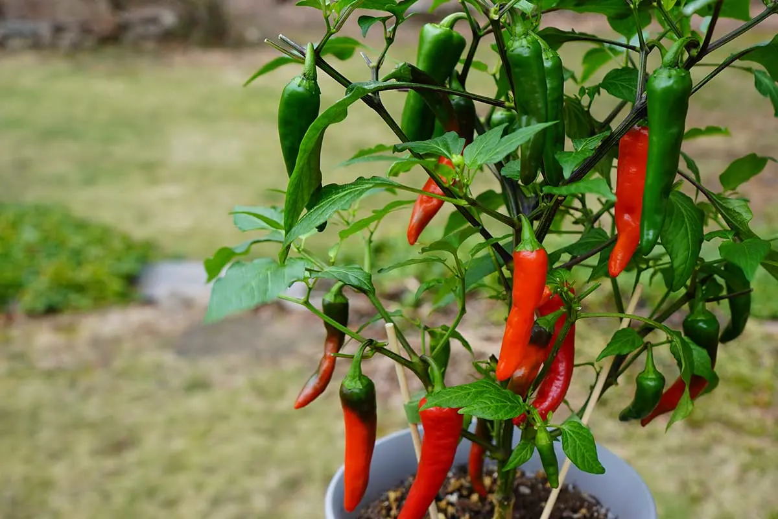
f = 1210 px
Measured from the camera, the spot at x=225, y=289 is six hundred millimetres away.
Measured from the camera, the spot at x=740, y=253 is six hundred five millimetres away.
Measured from the camera, the red chili pepper at x=522, y=300 is six hundred twenty-two millimetres away.
Measured from the camera, the plant stem at x=323, y=316 is six hundred ninety millimetres away.
